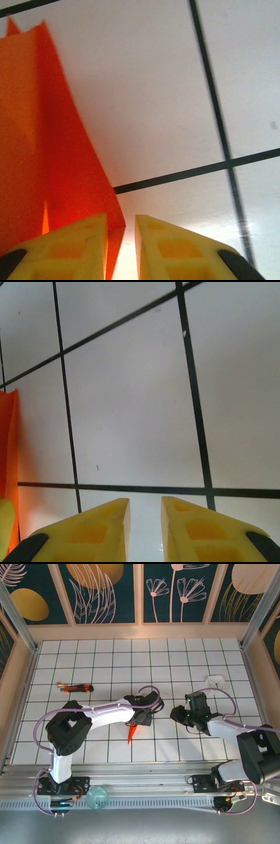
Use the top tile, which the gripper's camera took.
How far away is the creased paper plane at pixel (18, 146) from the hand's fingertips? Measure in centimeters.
roughly 6 cm

